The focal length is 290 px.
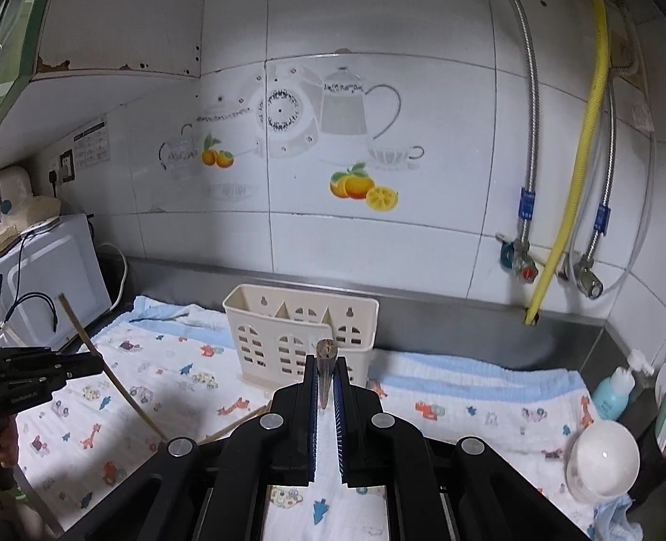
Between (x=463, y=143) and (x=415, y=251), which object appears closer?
(x=463, y=143)

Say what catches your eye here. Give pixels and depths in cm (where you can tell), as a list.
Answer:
- holder (300, 334): 33.6 cm
- white appliance (52, 277)
- yellow hose (579, 159)
- blue-capped bottle (615, 391)
- white bowl (603, 460)

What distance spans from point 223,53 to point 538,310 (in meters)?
0.67

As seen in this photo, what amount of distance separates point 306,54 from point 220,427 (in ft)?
1.76

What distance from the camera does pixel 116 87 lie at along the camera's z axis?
11.27 inches

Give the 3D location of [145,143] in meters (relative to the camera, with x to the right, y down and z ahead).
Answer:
(-0.360, -0.256, 0.448)

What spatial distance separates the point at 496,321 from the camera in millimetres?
418

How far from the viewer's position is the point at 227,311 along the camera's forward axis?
358mm

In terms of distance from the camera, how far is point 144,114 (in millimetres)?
421

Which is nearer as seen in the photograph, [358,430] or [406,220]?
[358,430]

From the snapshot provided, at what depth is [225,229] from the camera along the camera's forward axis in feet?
1.61

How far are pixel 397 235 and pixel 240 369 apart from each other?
12.78 inches

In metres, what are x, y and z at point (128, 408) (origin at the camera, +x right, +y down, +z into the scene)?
(-0.316, 0.208, 0.332)

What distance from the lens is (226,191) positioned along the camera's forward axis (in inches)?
18.08

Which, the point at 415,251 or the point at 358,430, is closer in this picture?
the point at 358,430

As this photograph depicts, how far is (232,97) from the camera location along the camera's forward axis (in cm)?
38.5

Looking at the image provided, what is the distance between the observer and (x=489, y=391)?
1.293 feet
